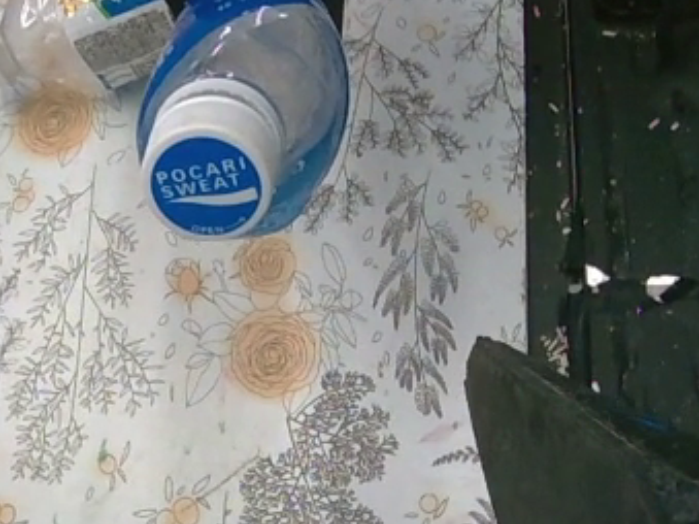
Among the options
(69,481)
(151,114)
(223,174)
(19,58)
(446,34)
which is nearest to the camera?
(223,174)

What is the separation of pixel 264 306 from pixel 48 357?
106 millimetres

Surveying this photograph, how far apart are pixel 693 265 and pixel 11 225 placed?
31.5 centimetres

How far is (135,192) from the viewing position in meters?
0.389

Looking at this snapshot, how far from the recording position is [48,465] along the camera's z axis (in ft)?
1.152

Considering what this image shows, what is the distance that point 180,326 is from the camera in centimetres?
36.6

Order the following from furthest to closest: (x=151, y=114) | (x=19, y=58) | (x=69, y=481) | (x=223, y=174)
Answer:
(x=19, y=58) → (x=69, y=481) → (x=151, y=114) → (x=223, y=174)

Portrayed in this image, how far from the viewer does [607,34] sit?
396 mm

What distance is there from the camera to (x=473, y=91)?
1.278 feet

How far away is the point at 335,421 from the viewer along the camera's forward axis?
13.67 inches

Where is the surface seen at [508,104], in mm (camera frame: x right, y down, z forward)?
(72, -72, 384)

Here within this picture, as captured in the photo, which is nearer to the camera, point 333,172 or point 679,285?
point 679,285

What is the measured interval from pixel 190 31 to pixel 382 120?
0.663 feet

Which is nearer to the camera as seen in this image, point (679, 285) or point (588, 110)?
point (679, 285)

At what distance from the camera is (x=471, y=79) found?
391 mm

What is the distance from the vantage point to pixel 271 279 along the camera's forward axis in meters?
0.369

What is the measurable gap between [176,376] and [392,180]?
13.4 centimetres

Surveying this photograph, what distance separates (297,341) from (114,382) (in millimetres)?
87

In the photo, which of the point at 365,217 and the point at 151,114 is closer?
the point at 151,114

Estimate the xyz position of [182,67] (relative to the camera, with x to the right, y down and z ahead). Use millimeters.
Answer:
(-40, -47, 191)

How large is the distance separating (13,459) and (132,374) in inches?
2.66

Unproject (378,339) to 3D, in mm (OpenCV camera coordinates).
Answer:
(12, 33, 357)

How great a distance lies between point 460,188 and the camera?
0.375 metres
